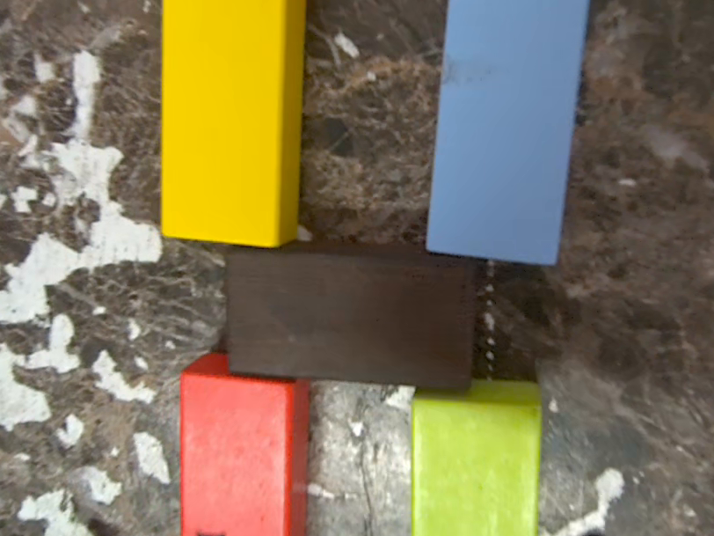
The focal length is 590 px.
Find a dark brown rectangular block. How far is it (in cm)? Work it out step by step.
Pixel: (333, 311)
Opposite edges: (227, 303), (474, 321)
Apparent size = √((474 − 227)² + (321 − 303)²) = 248 px
Actual size ≈ 5.9 cm
Distance = focal length × actual size / apparent size = 590 × 5.9 / 248 = 14.0 cm
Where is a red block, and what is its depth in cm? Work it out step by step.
Pixel: (239, 417)
Opposite edges: (181, 488), (306, 488)
Apparent size = 306 − 181 = 125 px
Actual size ≈ 3.2 cm
Distance = focal length × actual size / apparent size = 590 × 3.2 / 125 = 15.1 cm
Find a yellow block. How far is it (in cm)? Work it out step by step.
Pixel: (234, 6)
Opposite edges: (163, 101), (301, 104)
Apparent size = √((301 − 163)² + (104 − 101)²) = 138 px
Actual size ≈ 3.2 cm
Distance = focal length × actual size / apparent size = 590 × 3.2 / 138 = 13.7 cm
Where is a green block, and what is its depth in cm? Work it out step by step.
Pixel: (480, 428)
Opposite edges: (412, 520), (537, 522)
Apparent size = √((537 − 412)² + (522 − 520)²) = 125 px
Actual size ≈ 2.9 cm
Distance = focal length × actual size / apparent size = 590 × 2.9 / 125 = 13.7 cm
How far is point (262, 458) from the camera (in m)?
0.146
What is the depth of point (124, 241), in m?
0.163
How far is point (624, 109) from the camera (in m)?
0.136
